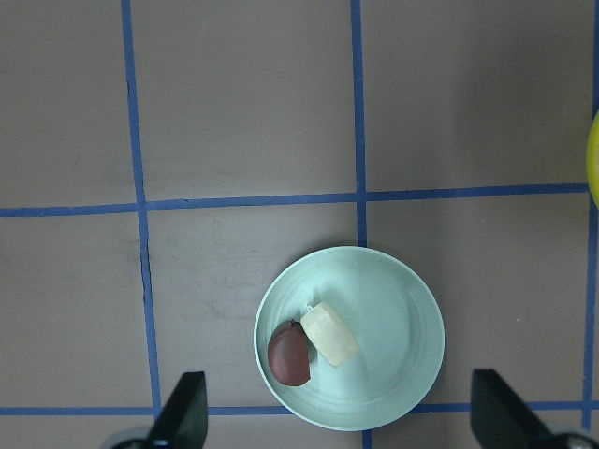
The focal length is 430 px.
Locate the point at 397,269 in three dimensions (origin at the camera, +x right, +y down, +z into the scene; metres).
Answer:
(0.100, 0.046, 0.453)

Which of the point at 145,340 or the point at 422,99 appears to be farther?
the point at 145,340

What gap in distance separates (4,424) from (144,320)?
22.2cm

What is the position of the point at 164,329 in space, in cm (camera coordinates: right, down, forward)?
(-15.7, 11.8, 49.4)

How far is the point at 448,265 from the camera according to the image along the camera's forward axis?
1.537ft

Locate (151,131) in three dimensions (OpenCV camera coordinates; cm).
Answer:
(-16.4, -10.3, 47.2)

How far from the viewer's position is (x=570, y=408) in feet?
1.565

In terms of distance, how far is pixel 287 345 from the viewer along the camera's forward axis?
0.446 meters

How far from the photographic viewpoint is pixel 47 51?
46.9 cm

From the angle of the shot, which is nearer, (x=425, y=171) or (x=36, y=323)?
(x=425, y=171)

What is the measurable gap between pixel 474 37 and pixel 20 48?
484mm

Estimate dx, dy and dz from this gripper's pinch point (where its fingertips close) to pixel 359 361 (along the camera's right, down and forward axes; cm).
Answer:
(5.2, 9.3, 32.1)

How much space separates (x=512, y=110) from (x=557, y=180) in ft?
0.284

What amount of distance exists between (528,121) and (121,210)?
44.6 centimetres

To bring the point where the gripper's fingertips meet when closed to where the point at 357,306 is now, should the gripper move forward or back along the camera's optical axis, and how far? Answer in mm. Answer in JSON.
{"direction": "forward", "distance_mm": 316}

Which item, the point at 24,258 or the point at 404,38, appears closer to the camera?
the point at 404,38

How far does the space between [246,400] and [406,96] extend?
380 millimetres

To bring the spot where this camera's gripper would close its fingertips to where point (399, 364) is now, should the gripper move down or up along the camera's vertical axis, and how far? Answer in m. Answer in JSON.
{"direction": "down", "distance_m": 0.095}

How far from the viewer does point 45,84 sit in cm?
47.3

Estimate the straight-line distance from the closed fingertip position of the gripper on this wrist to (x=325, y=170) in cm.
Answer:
32.8

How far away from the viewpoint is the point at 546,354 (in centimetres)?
47.2

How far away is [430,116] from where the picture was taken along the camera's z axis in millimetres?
454

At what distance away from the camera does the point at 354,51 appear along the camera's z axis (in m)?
0.452

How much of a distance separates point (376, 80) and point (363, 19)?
64 millimetres

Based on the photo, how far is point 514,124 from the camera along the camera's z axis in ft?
1.476
